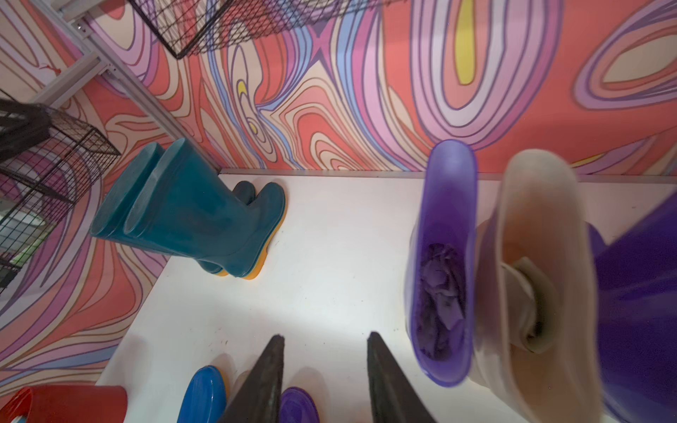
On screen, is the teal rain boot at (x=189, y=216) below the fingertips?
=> No.
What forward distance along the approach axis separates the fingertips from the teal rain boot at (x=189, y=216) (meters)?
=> Still 0.286 meters.
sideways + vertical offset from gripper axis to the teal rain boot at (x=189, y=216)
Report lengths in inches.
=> Move 9.1 inches to the left and 3.8 inches down.
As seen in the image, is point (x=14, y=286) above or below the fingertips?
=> Point (x=14, y=286) appears above the fingertips in the image.
